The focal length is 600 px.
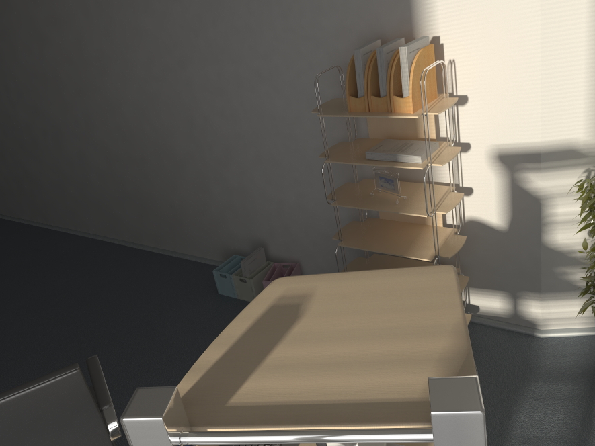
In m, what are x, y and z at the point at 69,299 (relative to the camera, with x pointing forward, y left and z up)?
(4.61, 1.78, -0.60)

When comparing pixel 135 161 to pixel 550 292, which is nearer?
pixel 550 292

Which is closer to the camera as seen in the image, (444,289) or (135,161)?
(444,289)

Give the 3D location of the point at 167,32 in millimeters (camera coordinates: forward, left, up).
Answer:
(3916, 859, 1262)

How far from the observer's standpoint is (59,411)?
6.61 ft

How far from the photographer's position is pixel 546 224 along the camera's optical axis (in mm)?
3034

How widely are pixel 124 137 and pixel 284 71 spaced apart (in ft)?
5.77

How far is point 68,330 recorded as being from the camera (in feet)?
13.8

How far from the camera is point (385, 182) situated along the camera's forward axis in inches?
123

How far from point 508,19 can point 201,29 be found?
190cm

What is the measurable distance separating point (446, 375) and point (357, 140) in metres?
2.42

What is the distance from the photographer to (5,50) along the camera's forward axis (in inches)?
201

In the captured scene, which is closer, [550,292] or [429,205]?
[429,205]

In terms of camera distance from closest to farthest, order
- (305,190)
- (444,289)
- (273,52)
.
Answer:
(444,289) → (273,52) → (305,190)

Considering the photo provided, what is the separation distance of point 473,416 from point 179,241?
14.0ft

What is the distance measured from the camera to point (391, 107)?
9.18 feet

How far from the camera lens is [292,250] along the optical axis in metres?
4.17

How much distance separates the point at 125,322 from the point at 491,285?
2.46 m

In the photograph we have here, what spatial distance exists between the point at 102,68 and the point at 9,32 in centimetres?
116

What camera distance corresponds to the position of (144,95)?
14.2ft

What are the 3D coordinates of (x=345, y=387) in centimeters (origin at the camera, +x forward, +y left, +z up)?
(103, -8, -28)

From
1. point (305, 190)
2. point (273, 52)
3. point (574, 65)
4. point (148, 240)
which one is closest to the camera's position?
point (574, 65)

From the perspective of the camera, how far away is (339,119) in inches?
136
